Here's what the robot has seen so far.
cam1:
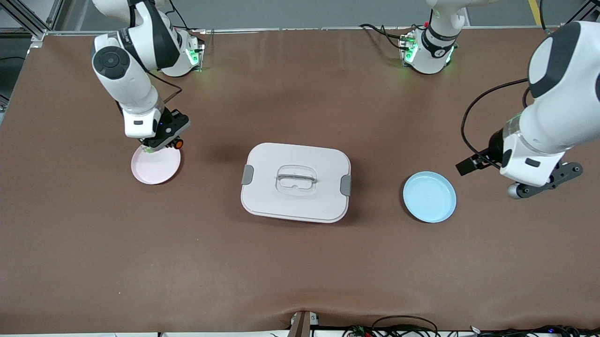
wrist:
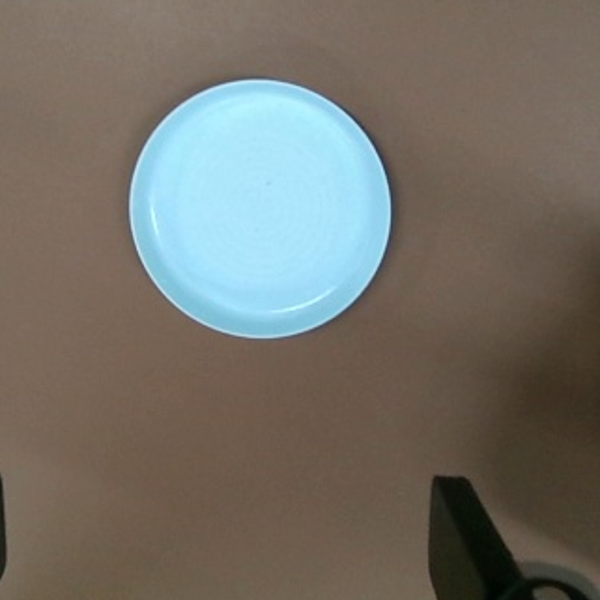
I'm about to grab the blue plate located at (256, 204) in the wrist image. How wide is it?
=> 188 millimetres
